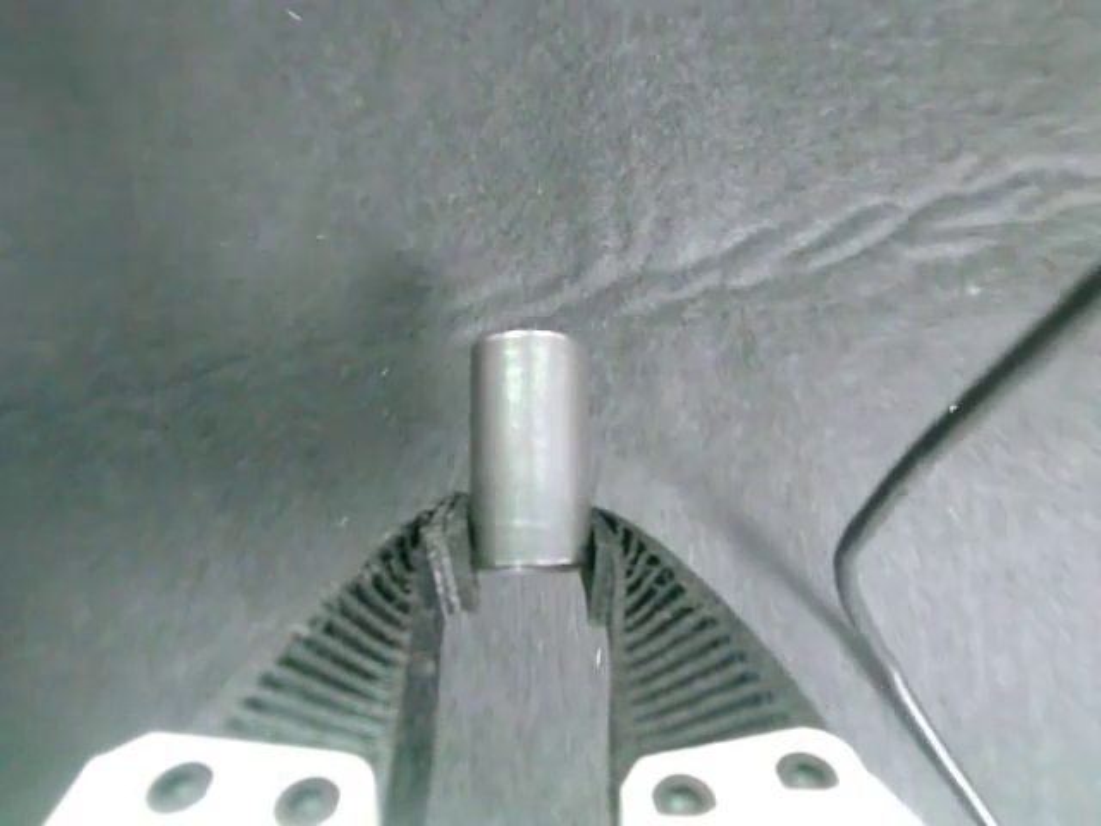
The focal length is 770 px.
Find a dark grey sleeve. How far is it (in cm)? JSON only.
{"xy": [528, 439], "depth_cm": 12.5}
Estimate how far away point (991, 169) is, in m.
0.17
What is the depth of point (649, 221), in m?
0.17
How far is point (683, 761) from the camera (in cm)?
7.6
